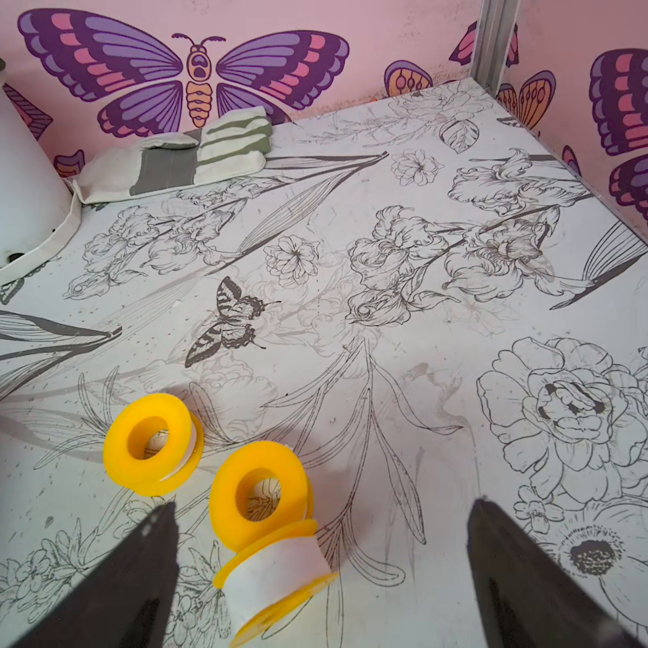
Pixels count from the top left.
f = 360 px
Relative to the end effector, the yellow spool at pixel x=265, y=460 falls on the left.
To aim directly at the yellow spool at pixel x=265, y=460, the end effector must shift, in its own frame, down.
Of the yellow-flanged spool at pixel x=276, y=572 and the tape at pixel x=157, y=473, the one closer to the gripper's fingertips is the yellow-flanged spool.
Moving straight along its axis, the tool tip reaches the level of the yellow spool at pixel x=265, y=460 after 0.10 m.
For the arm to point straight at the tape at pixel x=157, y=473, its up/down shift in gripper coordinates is 0.09 m down.
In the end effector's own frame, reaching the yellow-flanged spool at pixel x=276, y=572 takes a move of 0.02 m left, 0.08 m down and 0.04 m forward.
